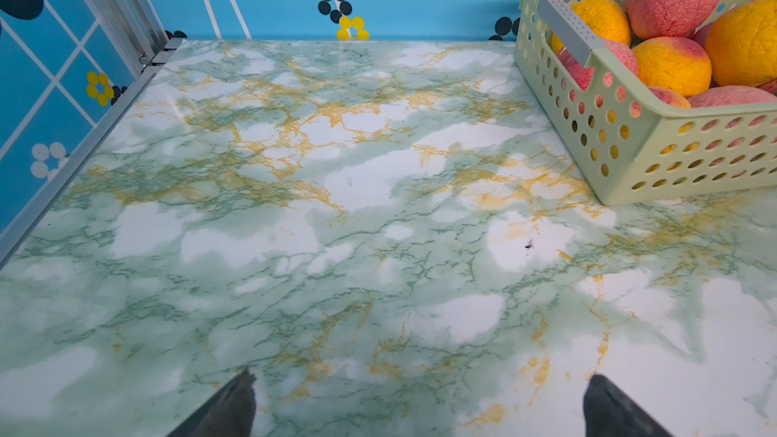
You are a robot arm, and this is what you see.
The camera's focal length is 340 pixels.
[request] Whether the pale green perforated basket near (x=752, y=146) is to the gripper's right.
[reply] yes
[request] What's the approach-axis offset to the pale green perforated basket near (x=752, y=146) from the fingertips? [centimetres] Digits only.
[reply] 13.9
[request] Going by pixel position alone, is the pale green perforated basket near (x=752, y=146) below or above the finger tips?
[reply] above
